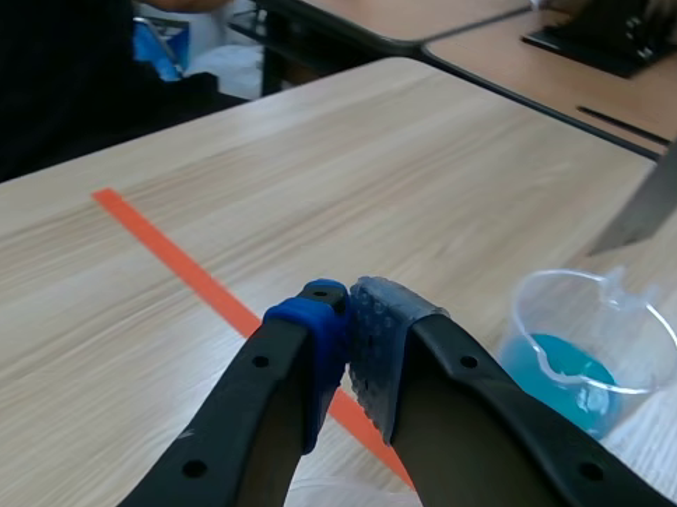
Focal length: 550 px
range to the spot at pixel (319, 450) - 32.3 cm
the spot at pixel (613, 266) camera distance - 50.6 cm
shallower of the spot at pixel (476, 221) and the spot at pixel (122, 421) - the spot at pixel (122, 421)
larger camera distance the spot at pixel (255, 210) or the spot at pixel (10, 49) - the spot at pixel (10, 49)
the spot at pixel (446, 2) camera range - 109.7 cm
